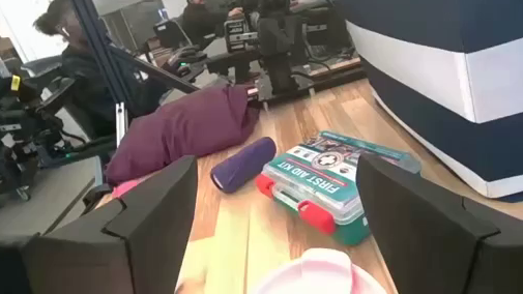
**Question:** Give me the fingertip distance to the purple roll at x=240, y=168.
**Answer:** about 37.3 centimetres

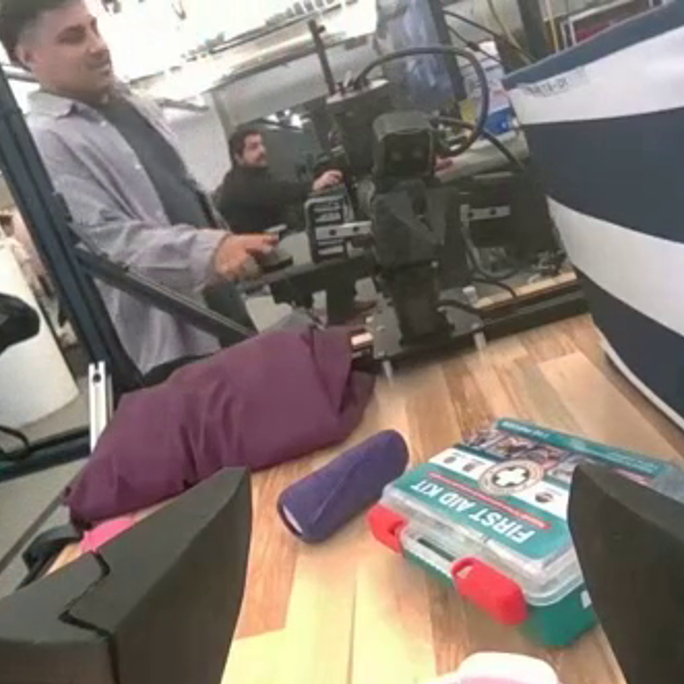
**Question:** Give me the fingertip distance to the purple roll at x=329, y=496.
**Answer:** about 37.1 centimetres

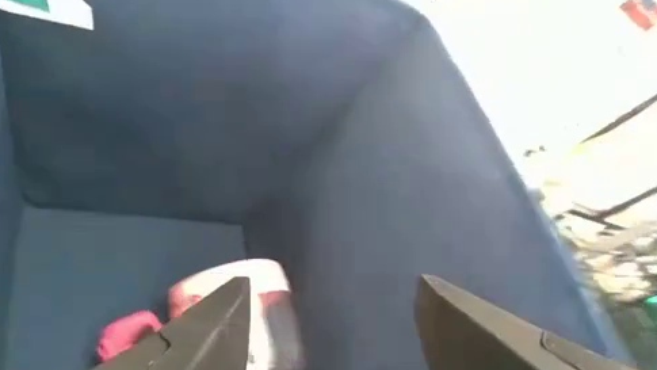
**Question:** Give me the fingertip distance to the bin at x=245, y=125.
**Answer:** about 24.1 centimetres

